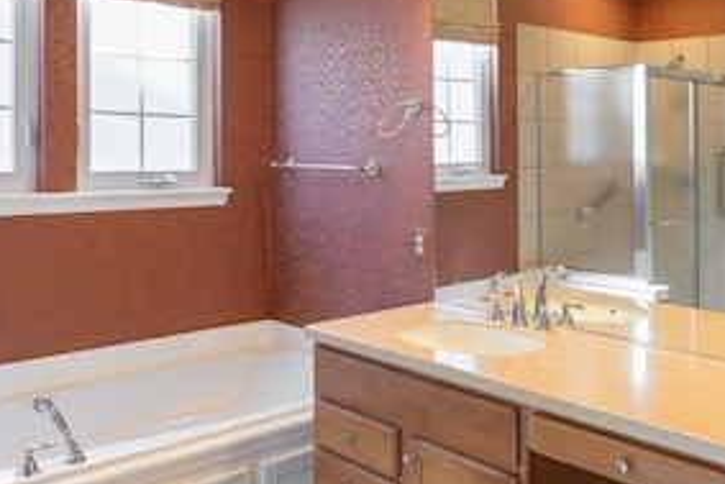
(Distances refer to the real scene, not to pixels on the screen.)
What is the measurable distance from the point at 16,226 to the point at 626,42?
2.02 meters

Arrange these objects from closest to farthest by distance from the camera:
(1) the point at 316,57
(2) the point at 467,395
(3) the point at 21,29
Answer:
(2) the point at 467,395 → (3) the point at 21,29 → (1) the point at 316,57

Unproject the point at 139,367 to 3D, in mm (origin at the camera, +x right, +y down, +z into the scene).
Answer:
(-847, 473, 3097)

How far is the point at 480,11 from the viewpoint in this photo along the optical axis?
262 centimetres

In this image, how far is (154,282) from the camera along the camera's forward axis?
10.3 feet

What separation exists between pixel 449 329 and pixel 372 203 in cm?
73

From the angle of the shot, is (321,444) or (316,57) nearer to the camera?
(321,444)

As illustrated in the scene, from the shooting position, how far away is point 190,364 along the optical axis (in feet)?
10.6

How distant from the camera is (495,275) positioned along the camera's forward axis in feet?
8.66

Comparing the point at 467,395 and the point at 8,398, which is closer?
the point at 467,395

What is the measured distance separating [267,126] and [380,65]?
68cm

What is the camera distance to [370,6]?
117 inches

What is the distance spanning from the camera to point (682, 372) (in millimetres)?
1917

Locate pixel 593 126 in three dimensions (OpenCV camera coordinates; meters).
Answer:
(0.66, -0.33, 2.37)

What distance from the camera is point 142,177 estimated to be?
3.08m

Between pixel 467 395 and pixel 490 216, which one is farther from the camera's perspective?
pixel 490 216

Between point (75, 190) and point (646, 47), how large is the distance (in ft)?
6.34

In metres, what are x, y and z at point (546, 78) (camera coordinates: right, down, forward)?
(0.55, -0.49, 2.44)

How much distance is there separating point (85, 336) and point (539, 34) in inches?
74.2

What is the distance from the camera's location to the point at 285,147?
3.40 m

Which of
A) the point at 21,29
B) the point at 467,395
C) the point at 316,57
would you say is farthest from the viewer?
the point at 316,57

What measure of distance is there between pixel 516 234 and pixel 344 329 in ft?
2.12

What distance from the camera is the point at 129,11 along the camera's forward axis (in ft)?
9.87
